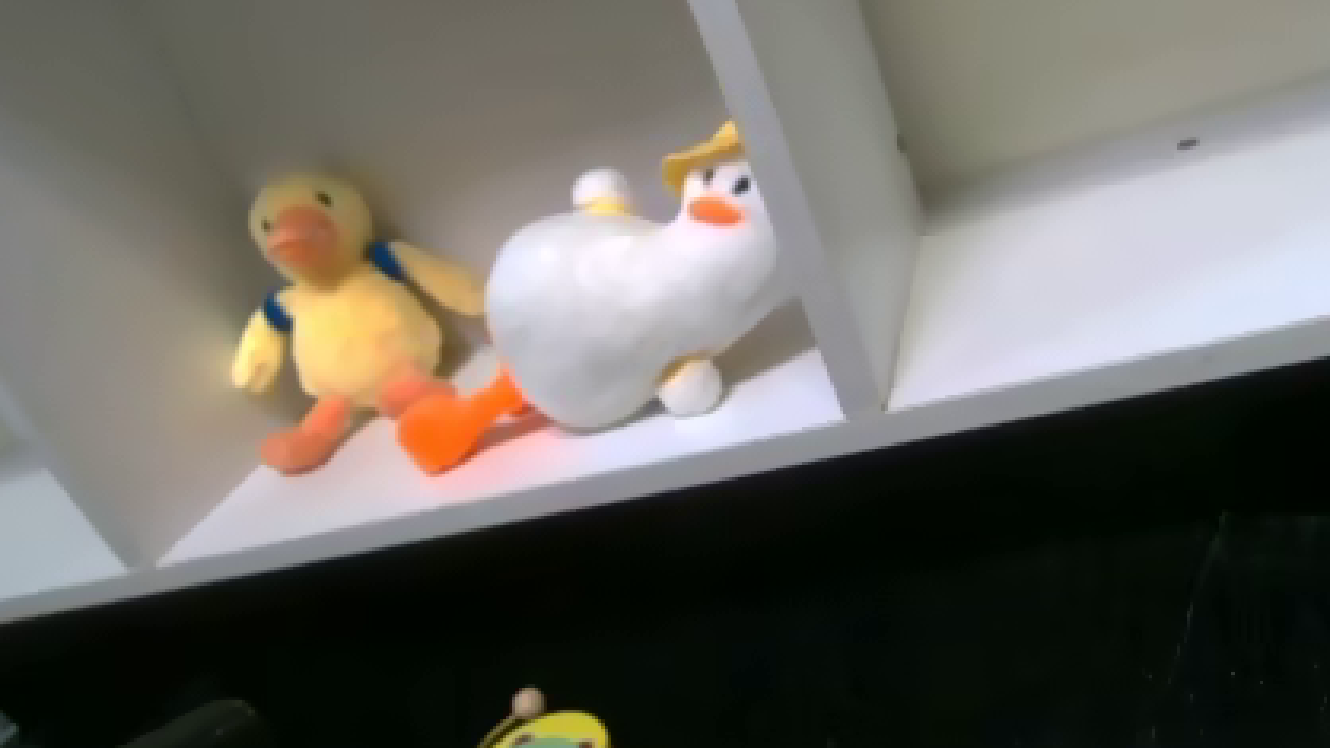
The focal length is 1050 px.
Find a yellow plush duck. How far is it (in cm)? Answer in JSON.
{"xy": [348, 316], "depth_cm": 46.0}
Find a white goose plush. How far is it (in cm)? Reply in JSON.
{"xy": [625, 294], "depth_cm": 34.4}
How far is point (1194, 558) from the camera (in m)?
0.345
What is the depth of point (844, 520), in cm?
43.8
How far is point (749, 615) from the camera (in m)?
0.404
